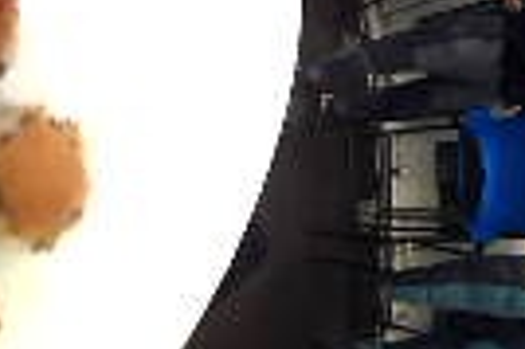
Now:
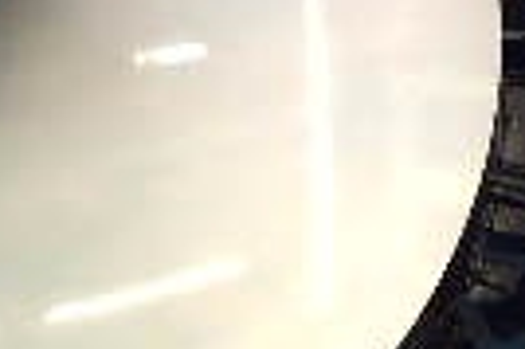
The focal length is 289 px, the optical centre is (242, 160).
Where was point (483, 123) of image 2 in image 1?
[268, 79]
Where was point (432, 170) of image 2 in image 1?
[169, 103]
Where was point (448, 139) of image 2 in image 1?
[197, 76]
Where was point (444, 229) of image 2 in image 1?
[211, 189]
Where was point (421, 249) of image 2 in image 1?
[166, 204]
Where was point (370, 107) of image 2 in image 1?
[63, 15]
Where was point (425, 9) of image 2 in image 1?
out of view
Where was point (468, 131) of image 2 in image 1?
[236, 78]
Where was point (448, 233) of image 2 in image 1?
[222, 197]
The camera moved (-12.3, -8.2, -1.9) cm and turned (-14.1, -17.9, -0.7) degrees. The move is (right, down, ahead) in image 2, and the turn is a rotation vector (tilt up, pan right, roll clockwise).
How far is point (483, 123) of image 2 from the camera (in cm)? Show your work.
Match in image 1: (268, 79)
Lens distortion: too large to triangulate
Estimated depth ≈ 20.3 cm
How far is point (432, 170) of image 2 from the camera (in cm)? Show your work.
Match in image 1: (169, 103)
Lens distortion: too large to triangulate
Estimated depth ≈ 17.9 cm
